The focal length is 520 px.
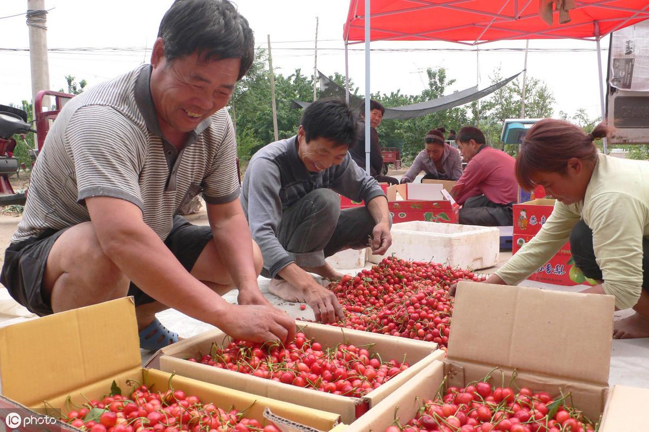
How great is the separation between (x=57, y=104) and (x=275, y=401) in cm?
486

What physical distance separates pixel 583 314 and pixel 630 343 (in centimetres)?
122

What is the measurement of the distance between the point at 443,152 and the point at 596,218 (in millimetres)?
4738

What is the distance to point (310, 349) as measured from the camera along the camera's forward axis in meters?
1.56

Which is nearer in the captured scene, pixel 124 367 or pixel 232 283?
pixel 124 367

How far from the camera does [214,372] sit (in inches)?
53.6

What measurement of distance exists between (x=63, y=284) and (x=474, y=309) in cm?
122

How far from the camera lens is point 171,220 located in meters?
1.89

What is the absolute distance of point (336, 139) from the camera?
2.50m

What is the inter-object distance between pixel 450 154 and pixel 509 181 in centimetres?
203

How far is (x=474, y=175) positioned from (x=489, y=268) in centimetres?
130

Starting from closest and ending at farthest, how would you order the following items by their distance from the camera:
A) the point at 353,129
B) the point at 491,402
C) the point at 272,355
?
the point at 491,402 → the point at 272,355 → the point at 353,129

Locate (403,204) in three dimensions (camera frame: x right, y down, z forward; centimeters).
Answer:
(63, -9, 410)

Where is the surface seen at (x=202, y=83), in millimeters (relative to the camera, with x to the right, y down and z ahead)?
(-339, -369, 1441)

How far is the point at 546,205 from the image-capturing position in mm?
3402

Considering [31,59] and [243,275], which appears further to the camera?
[31,59]

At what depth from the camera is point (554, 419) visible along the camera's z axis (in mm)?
1214

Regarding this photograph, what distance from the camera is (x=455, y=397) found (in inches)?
51.4

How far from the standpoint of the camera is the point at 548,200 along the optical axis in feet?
11.8

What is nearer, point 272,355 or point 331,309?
point 272,355

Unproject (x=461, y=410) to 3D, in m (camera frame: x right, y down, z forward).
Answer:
(0.33, 0.47, 1.25)

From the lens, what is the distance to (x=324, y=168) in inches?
108

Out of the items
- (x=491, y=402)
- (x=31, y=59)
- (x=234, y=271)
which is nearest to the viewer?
(x=491, y=402)
